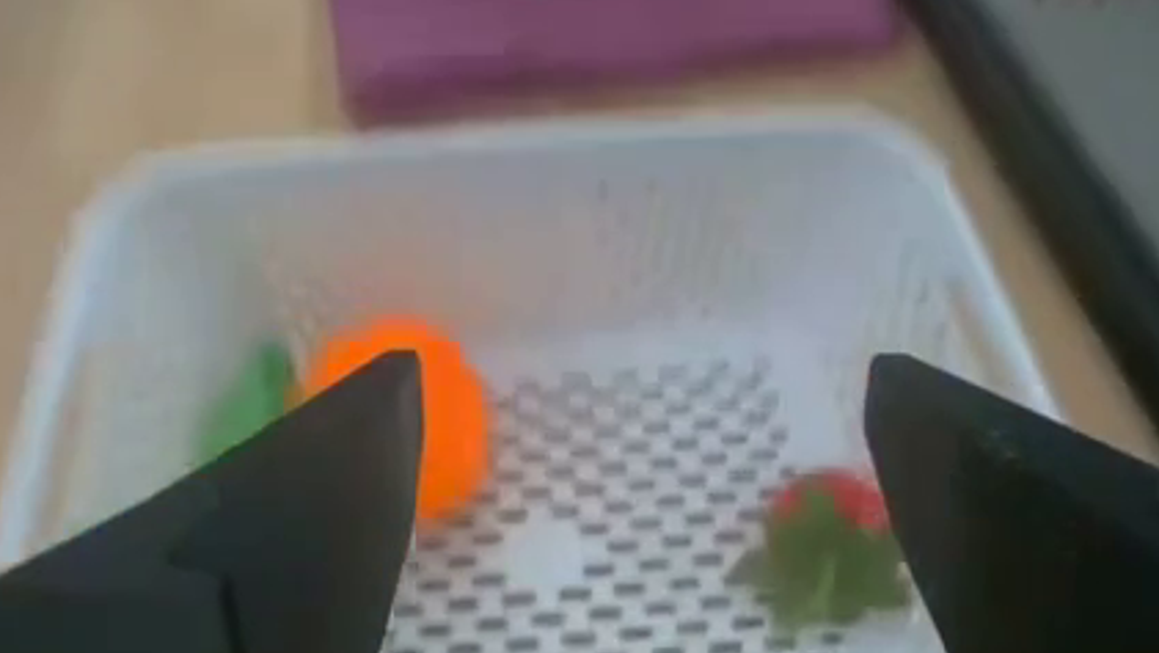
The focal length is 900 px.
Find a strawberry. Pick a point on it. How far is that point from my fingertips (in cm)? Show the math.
Where the fingertips would meet: pixel (631, 412), depth ≈ 10.9 cm
Strawberry: pixel (824, 535), depth ≈ 23.0 cm
Ahead = object depth − fingertip depth = 23.0 − 10.9 = 12.1 cm
Right of the fingertips ≈ 6.2 cm
Down from the fingertips ≈ 5.3 cm
Distance = √(ahead² + right² + down²) = √(12.1² + 6.2² + 5.3²) = 14.6 cm
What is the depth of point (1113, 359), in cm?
27.9
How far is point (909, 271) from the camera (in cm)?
20.9
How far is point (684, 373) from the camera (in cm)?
27.1
